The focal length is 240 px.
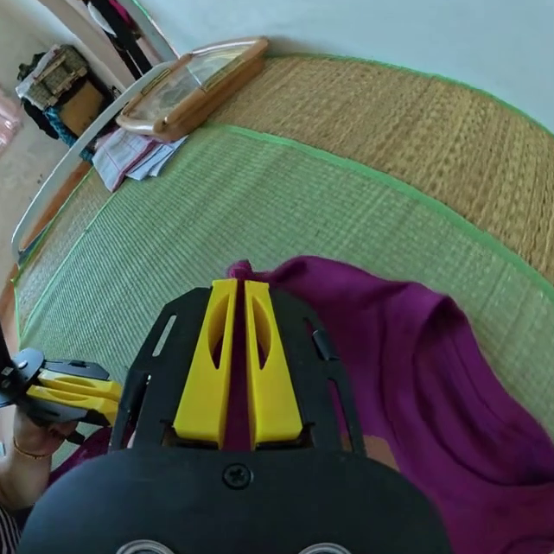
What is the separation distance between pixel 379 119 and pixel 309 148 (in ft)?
0.492

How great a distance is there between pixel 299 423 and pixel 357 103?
0.559 m

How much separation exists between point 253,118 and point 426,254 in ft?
1.533

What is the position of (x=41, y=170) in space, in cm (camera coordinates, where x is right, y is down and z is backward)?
(-331.8, -163.8, -224.1)

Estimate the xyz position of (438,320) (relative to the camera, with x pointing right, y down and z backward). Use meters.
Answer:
(0.178, 0.044, -0.235)

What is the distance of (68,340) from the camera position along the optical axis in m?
0.445

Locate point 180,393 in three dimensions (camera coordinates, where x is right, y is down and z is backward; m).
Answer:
(-0.028, 0.035, -0.063)

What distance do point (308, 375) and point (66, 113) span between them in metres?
3.212

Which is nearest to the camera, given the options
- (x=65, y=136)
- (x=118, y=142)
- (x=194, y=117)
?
(x=194, y=117)

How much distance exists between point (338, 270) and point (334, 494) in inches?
10.27

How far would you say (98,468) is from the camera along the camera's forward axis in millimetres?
35

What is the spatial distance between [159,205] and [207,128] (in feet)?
0.816

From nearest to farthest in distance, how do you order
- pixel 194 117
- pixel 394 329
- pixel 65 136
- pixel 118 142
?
pixel 394 329, pixel 194 117, pixel 118 142, pixel 65 136

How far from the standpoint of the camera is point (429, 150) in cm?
33.3

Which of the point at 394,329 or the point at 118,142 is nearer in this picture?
the point at 394,329

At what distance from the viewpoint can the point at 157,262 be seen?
431mm

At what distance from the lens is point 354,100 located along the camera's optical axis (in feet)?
1.398

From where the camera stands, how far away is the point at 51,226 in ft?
2.423

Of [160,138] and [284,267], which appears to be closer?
[284,267]

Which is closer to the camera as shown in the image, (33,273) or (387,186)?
(387,186)

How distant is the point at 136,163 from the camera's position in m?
0.604

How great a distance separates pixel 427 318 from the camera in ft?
0.749

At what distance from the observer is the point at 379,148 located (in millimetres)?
365
